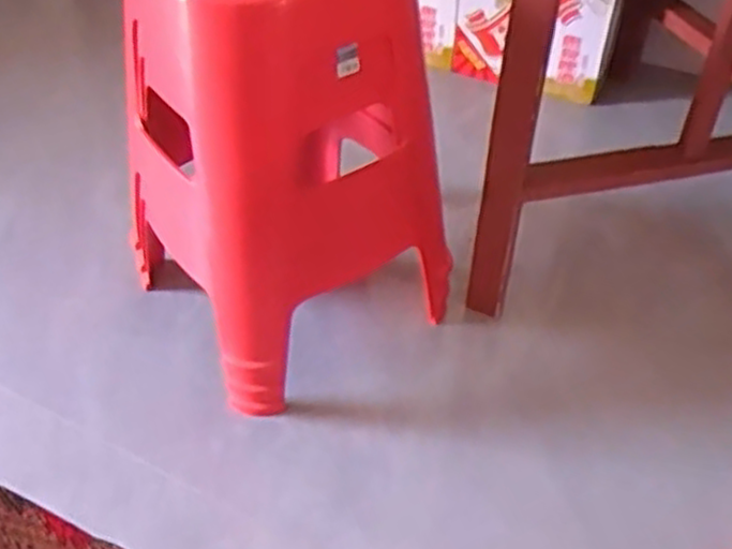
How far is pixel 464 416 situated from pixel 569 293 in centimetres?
55.4

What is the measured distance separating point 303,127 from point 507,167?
12.12 inches

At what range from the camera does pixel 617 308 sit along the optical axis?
1.518 m

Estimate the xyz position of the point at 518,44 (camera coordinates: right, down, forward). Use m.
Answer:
(0.177, -0.269, 0.938)

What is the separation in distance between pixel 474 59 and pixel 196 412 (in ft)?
3.333

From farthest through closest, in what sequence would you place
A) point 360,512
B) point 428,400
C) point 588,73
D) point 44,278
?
1. point 588,73
2. point 44,278
3. point 428,400
4. point 360,512

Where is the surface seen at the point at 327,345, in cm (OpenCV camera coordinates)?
(-5.6, 10.0, 116.0)

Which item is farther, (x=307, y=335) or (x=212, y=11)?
(x=307, y=335)

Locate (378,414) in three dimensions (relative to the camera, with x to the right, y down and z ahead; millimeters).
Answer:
(16, 185, 1090)

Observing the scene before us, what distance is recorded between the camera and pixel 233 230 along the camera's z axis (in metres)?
0.979

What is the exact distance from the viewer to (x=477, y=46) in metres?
1.692

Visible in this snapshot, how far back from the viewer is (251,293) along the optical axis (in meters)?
1.007

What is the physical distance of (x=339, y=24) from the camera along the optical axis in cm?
82.0

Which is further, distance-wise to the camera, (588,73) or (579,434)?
(588,73)

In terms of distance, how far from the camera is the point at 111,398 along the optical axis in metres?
1.140

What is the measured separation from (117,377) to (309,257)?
15.56 inches

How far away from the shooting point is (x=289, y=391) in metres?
1.086

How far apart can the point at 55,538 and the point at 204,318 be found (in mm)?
973

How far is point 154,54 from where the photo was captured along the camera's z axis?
36.56 inches

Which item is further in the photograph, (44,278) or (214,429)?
(44,278)

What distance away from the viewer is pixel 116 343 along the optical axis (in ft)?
3.970

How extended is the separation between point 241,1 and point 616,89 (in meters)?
1.197

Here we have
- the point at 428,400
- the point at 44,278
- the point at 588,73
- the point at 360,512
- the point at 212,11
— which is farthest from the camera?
the point at 588,73
